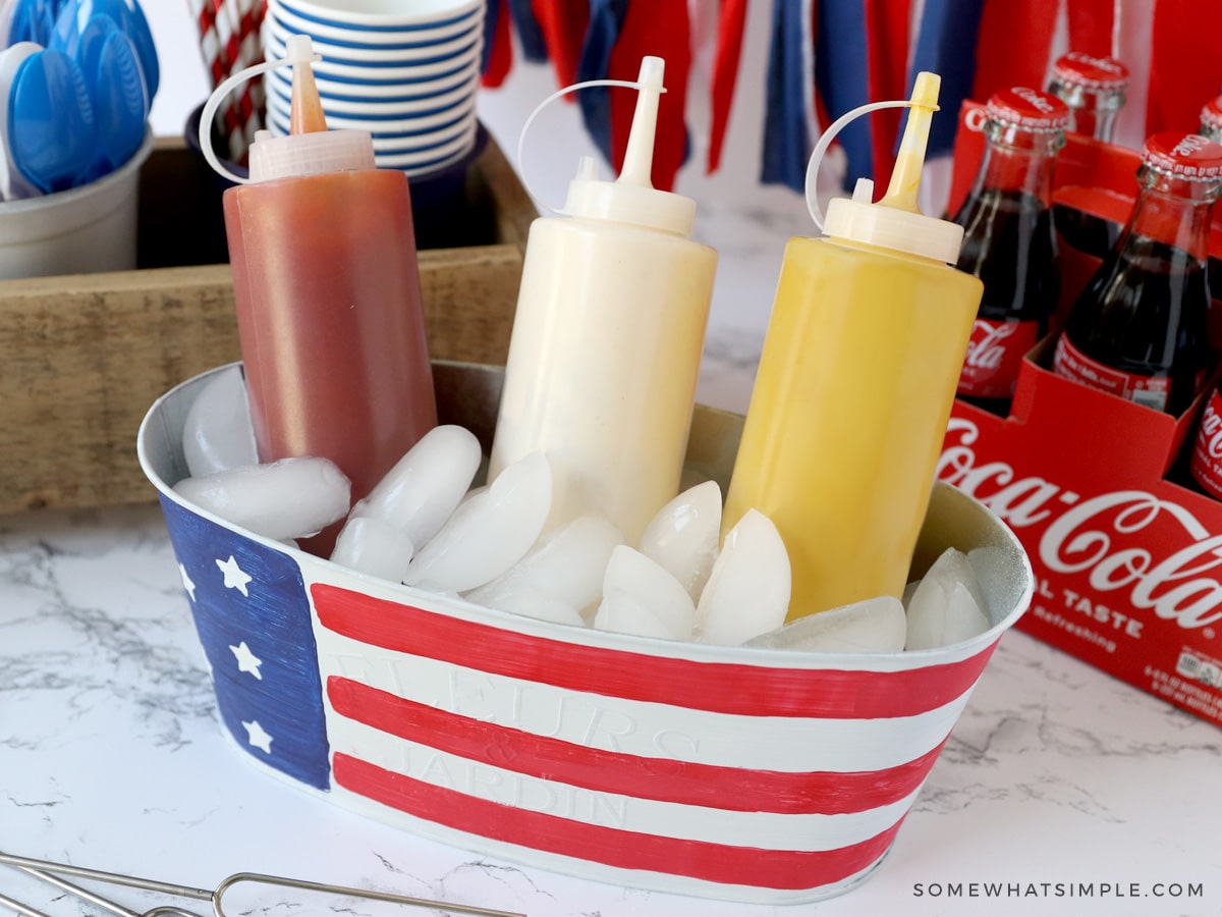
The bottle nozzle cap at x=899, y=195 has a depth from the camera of 474 mm.
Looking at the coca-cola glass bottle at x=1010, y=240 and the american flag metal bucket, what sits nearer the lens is the american flag metal bucket.
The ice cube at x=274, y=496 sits 484 mm from the camera.
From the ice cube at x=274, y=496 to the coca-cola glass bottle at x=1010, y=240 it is 280 mm.
